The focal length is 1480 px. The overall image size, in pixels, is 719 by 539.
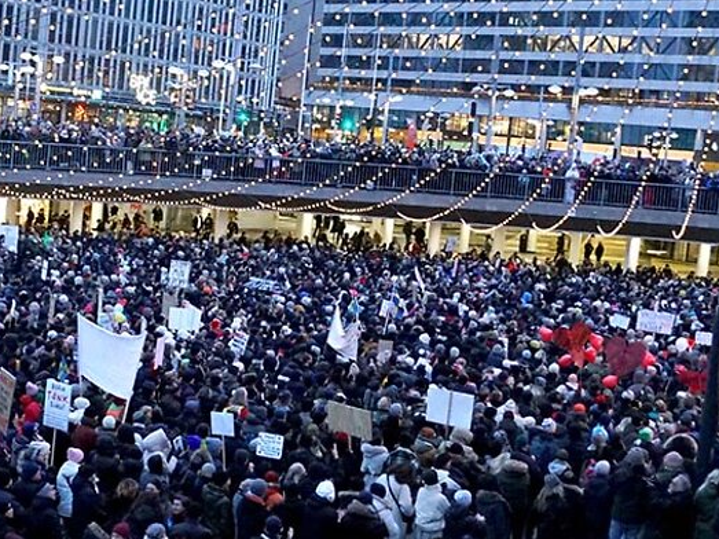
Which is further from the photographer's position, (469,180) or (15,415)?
(469,180)

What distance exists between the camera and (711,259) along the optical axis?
51253 millimetres

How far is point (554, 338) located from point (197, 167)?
21818 mm

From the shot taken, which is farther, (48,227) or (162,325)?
(48,227)

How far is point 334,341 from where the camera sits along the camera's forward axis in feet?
73.0

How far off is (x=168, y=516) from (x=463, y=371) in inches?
375

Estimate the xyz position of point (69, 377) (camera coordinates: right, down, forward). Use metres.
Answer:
(-4.05, 1.52, 20.48)

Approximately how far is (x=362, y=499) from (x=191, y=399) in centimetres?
417

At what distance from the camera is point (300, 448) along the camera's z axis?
16443 mm

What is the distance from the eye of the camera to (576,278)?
121 ft

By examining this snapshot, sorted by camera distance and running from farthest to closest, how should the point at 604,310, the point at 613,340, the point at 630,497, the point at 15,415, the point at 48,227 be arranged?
the point at 48,227 > the point at 604,310 > the point at 613,340 > the point at 15,415 > the point at 630,497

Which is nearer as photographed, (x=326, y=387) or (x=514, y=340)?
(x=326, y=387)

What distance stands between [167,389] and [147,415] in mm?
1885

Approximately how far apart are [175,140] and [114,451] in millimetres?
33972

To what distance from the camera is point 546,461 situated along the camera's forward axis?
53.8 ft

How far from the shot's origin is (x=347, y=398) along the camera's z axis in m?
19.9

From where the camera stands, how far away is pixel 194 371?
1929 centimetres

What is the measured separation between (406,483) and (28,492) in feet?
12.8

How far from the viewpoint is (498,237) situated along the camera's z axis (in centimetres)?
5300

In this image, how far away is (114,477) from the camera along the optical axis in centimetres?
1363

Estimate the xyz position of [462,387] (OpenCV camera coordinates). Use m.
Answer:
(1.33, 1.54, 19.72)

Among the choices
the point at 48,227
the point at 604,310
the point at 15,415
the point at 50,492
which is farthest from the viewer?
the point at 48,227

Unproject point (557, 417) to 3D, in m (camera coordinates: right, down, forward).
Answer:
(2.49, 1.87, 19.29)
